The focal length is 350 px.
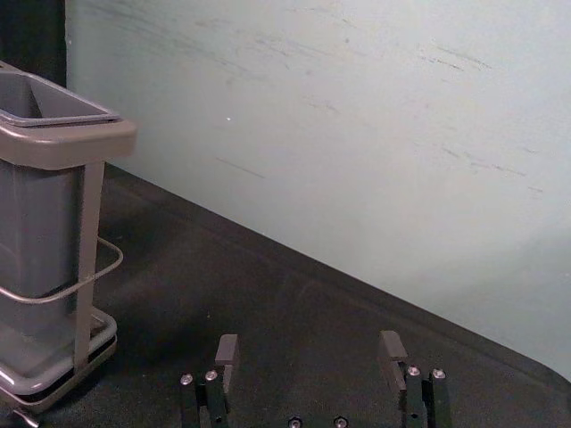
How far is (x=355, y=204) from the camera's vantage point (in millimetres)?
707

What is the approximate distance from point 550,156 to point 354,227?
353mm

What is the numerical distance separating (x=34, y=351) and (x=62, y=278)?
0.056m

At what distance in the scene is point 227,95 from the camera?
709 millimetres

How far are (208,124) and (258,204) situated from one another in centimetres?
20.1

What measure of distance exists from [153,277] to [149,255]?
34 millimetres

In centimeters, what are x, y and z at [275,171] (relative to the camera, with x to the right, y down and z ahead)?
(-2.0, -9.0, 73.6)

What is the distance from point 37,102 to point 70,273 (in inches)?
3.61

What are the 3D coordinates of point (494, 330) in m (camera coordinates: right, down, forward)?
(0.425, 0.234, 0.705)

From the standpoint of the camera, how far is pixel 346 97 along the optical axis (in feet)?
2.102

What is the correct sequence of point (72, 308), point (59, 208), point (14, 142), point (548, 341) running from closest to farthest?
point (14, 142), point (59, 208), point (72, 308), point (548, 341)

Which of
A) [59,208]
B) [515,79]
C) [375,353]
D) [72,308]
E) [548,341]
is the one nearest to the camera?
[59,208]

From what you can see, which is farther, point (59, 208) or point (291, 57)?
point (291, 57)

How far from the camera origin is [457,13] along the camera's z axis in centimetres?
54.4

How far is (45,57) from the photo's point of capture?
2.428 ft

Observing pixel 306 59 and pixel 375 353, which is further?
pixel 306 59

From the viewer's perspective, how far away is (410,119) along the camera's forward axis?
2.028 ft

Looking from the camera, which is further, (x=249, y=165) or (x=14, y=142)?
(x=249, y=165)

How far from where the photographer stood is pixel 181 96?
741 millimetres

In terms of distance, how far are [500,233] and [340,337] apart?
46.9 centimetres

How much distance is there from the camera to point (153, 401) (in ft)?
0.777

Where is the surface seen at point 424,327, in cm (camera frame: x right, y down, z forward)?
(14.9, 12.1, 37.3)

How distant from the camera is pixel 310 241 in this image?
0.768 m
